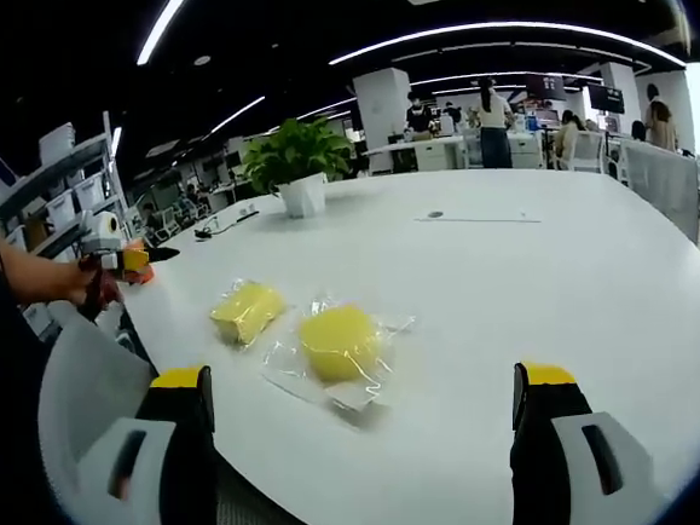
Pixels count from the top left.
Pixel (311, 267) or pixel (458, 85), which one's closer?
pixel (311, 267)
Range to pixel (520, 209)?
about 48.6 centimetres
Does this frame include the rounder block? (yes/no)
yes
